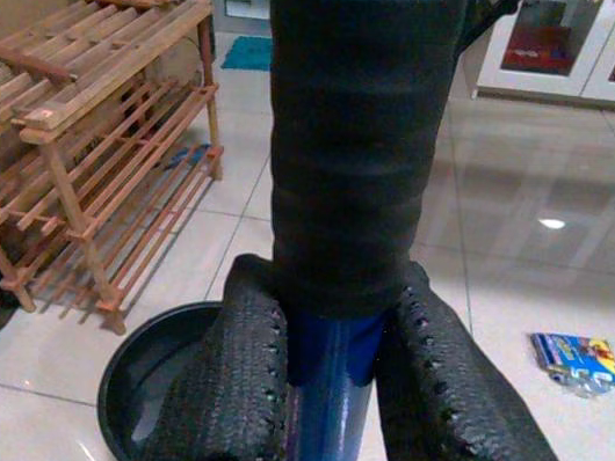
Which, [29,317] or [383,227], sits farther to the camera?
[29,317]

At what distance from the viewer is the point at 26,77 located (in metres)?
0.711

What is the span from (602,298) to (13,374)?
1213 millimetres

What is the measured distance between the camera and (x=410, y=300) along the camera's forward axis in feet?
0.265

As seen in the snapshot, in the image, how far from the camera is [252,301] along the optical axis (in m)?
0.073

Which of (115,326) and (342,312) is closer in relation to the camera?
(342,312)

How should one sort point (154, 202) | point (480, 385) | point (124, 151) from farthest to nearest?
1. point (154, 202)
2. point (124, 151)
3. point (480, 385)

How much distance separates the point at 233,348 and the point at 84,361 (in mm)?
930

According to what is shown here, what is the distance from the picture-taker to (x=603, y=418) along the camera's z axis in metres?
0.841

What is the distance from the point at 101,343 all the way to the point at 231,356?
943mm

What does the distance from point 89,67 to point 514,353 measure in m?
0.931

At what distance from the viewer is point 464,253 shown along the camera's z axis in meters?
1.143

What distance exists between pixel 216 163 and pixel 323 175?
4.076ft

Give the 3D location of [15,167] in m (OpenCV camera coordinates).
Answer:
(-0.536, -0.116, 0.859)

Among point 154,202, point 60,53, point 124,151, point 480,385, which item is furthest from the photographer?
point 154,202

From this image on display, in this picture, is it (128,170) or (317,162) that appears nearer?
(317,162)

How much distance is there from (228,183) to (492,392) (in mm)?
1268

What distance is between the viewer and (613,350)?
94.8cm

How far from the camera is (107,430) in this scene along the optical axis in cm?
54.1

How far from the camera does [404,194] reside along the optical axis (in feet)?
0.218

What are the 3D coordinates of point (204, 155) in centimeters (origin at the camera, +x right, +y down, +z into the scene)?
(-26.5, -19.2, 122.0)

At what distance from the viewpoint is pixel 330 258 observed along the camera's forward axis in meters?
0.070

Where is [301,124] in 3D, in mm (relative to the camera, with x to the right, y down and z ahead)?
(-1, -14, 62)
